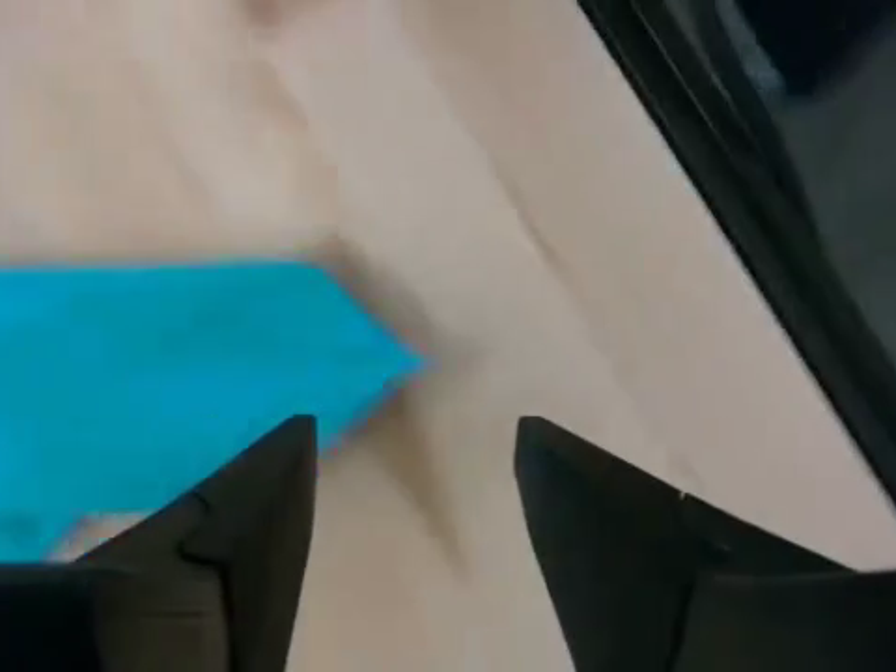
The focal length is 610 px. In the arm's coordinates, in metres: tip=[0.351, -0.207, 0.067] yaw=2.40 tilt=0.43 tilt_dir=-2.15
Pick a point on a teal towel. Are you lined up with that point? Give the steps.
Teal towel: pixel (4, 402)
Spot straight below the gripper: (425, 422)
Error right in the image ≈ -0.126 m
Error up in the image ≈ 0.006 m
Image right, in the arm's axes = (cos(yaw), sin(yaw)) = (cos(2.40), sin(2.40)) = (-0.737, 0.675)
Image up, in the arm's axes = (-sin(yaw), cos(yaw)) = (-0.675, -0.737)
Move = error right · image right + error up · image up = -0.126 · (-0.737, 0.675) + 0.006 · (-0.675, -0.737) = (0.089, -0.089) m
New position = tip + move = (0.351, -0.207) + (0.089, -0.089) = (0.440, -0.296) m
Length of the move = √(0.089² + (-0.089)²) = 0.126 m
Lined up (within 0.02 m)? 0.126 ≥ 0.02, so no
